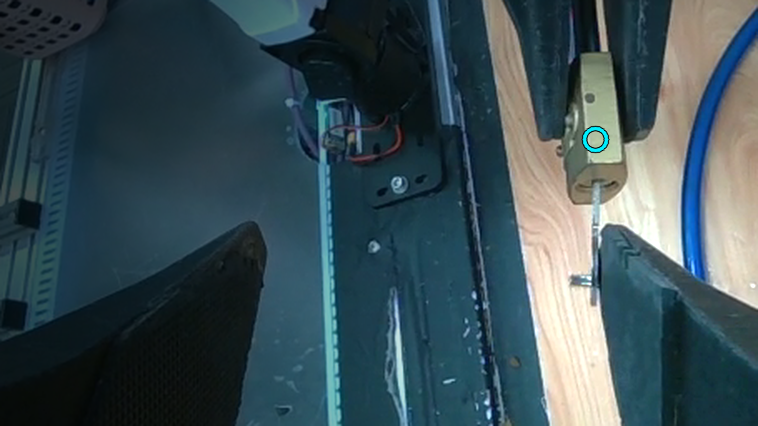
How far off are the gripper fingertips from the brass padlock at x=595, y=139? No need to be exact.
Approx. 4 cm

